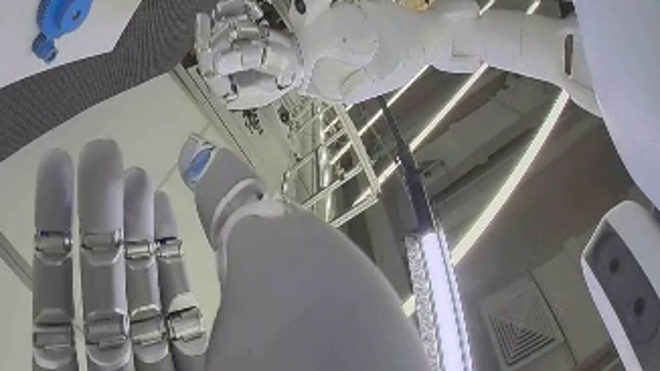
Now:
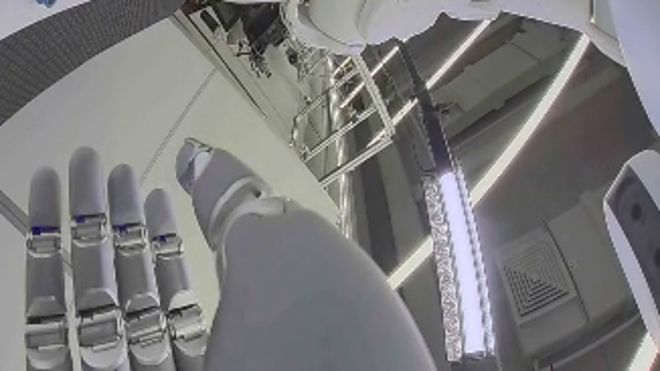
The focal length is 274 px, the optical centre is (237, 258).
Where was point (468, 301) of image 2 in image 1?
[450, 356]
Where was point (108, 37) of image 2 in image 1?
[105, 91]
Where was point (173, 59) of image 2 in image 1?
[167, 113]
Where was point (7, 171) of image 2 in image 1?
[1, 207]
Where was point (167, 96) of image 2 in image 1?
[160, 148]
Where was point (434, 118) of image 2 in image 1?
[416, 180]
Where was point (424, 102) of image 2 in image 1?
[407, 164]
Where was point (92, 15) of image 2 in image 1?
[90, 70]
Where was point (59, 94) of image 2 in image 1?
[56, 136]
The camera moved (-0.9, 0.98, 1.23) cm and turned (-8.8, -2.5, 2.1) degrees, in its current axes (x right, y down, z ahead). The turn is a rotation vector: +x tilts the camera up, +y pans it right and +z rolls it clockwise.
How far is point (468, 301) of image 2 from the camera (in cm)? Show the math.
Match in image 1: (450, 356)
Lens distortion: too large to triangulate
Depth ≈ 47.5 cm
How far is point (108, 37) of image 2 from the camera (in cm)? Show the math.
Match in image 1: (105, 91)
Lens distortion: too large to triangulate
Depth ≈ 42.7 cm
